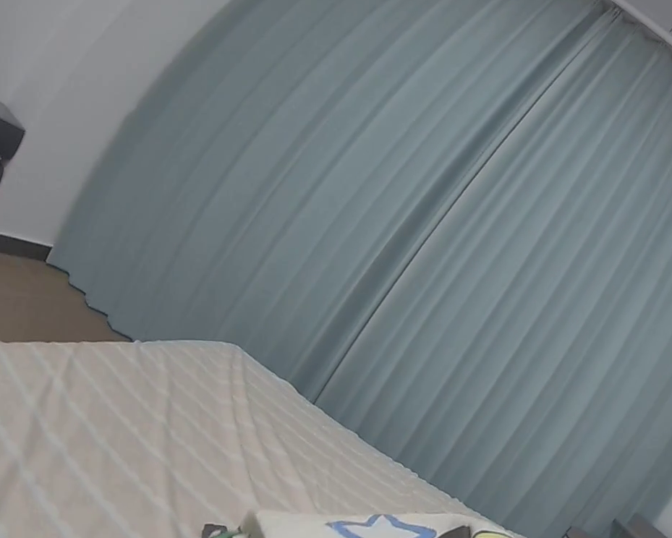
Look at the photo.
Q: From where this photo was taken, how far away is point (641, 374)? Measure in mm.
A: The camera is 1205 mm from point (641, 374).
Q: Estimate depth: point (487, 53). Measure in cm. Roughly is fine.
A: Around 161 cm.
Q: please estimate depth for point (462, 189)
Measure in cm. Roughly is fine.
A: Close to 152 cm.
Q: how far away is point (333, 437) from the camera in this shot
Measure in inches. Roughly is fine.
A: 43 in.
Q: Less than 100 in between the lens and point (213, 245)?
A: yes
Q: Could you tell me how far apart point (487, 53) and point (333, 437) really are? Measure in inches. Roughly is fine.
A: Best guess: 70 in.
